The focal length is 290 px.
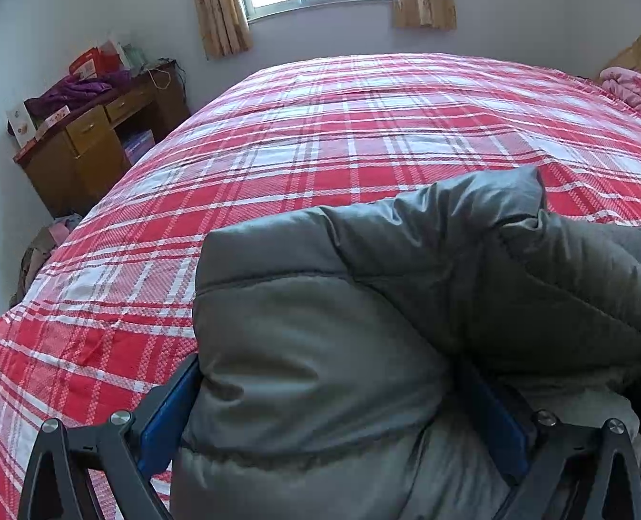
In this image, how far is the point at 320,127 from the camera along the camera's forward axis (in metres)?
0.326

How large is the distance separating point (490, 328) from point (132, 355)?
0.609 ft

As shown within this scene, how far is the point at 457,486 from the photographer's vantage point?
0.062 m

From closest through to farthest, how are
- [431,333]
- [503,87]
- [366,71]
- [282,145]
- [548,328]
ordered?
[548,328], [431,333], [282,145], [503,87], [366,71]

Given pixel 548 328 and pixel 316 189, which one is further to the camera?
pixel 316 189

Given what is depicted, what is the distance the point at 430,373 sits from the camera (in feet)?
0.270

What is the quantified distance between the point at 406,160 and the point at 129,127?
72.75 inches

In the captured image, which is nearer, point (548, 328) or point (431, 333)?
point (548, 328)

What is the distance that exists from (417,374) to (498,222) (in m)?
0.050

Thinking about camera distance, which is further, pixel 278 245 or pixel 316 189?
pixel 316 189

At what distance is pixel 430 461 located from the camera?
6.7cm

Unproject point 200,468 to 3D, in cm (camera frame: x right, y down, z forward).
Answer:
(-3.4, 5.8, 6.1)

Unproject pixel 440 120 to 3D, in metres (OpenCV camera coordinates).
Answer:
(0.144, -0.171, 0.305)

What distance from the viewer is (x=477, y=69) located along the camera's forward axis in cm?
59.5

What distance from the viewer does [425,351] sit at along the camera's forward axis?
84 mm

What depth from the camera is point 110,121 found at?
1.091m

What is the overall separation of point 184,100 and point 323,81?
5.545ft

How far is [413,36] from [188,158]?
5.665 ft

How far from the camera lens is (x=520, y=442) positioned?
0.161 feet

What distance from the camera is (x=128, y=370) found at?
0.139m

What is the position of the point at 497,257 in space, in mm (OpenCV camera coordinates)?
(45, -1, 65)

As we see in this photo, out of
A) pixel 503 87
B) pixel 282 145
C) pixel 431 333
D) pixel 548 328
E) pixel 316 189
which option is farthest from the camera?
pixel 503 87

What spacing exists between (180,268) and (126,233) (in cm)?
11.0
